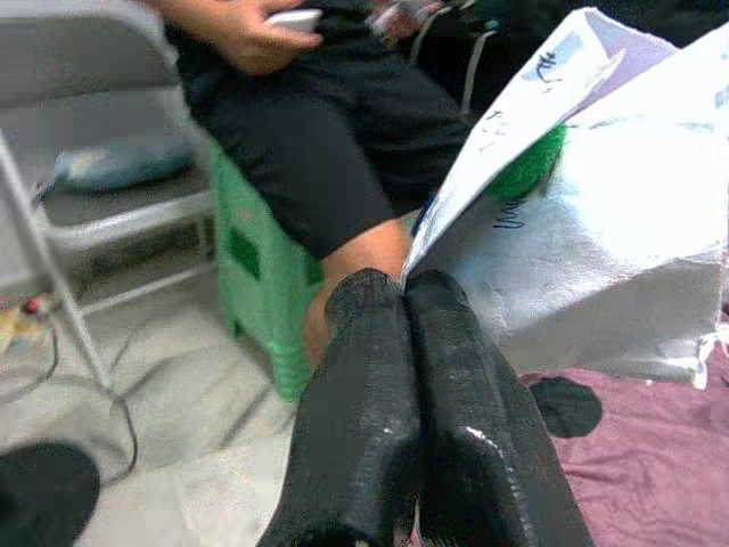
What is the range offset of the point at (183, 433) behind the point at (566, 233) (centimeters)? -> Around 86.4 cm, I think.
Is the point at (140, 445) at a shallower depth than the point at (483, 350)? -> no
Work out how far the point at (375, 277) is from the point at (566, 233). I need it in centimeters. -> I'd say 4.2 cm.
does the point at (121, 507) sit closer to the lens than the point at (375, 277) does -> no
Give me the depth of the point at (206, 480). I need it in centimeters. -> 88.4 cm.
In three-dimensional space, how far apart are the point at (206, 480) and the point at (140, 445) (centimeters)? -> They're about 17.3 cm apart.
